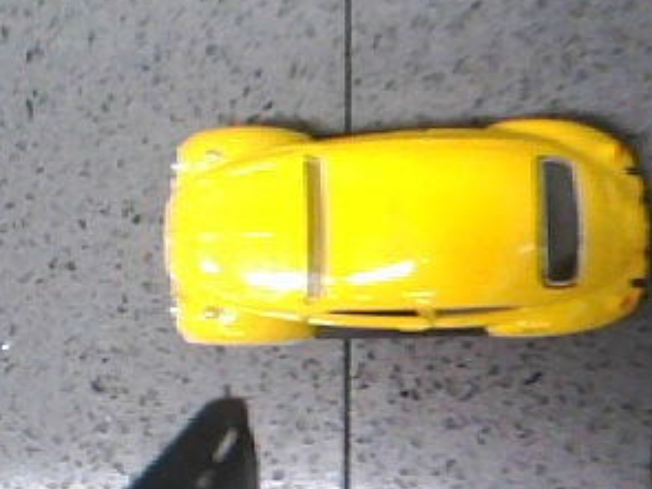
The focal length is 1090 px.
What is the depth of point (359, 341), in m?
0.25
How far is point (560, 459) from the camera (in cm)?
24.1
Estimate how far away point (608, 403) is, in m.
0.24
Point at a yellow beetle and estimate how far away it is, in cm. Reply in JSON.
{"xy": [505, 229], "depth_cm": 21.6}
